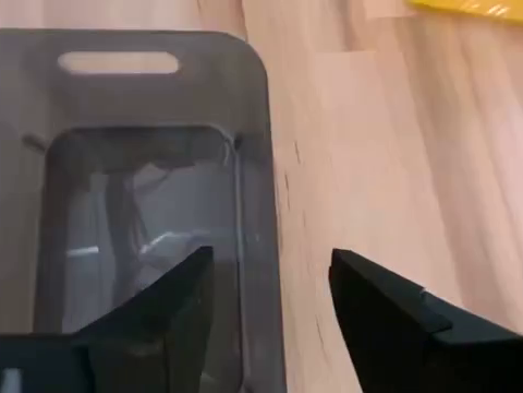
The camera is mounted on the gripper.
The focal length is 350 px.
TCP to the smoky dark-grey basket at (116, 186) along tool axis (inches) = 4.7
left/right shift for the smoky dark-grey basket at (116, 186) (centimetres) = left by 9.4
